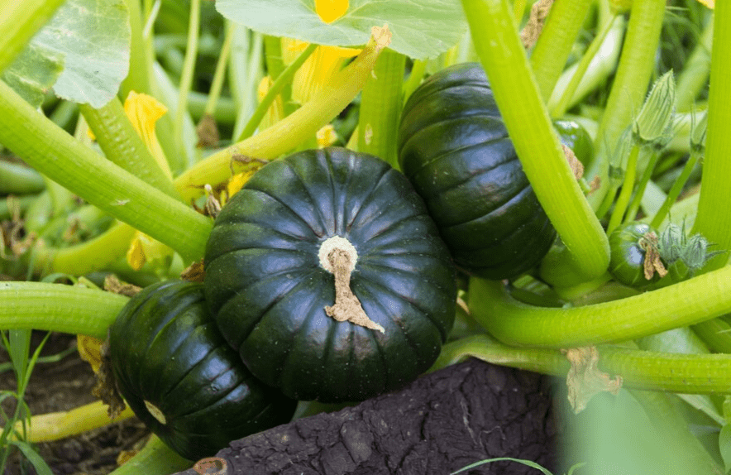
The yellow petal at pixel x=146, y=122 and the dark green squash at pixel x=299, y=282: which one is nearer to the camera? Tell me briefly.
Looks like the dark green squash.
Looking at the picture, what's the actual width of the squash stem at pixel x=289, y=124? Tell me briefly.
Best guess: 21 mm.
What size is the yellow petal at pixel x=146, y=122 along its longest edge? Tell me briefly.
Roughly 71 mm at its longest.
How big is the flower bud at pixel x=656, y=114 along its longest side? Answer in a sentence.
I'd say 52 mm.
